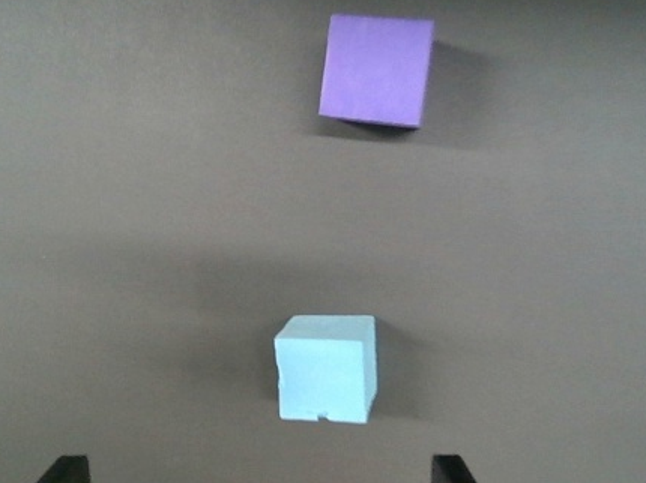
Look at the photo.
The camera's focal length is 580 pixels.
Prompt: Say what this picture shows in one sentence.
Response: Two blocks, one purple and one light blue, sit apart on a plain grey surface, with dark gripper tips at the bottom edge.

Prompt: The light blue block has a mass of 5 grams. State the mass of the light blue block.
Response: 5 grams

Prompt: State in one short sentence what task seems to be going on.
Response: A gripper seems to be positioned to pick up or arrange blocks on a flat surface.

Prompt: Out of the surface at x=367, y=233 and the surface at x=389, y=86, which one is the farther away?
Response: the surface at x=367, y=233

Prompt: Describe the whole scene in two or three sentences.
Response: A plain grey surface is seen from above with a purple block near the top and a light blue block nearer the bottom. The light blue block has a small notch in its bottom edge, and both blocks cast soft shadows. Two dark gripper tips poke into view along the bottom of the image.

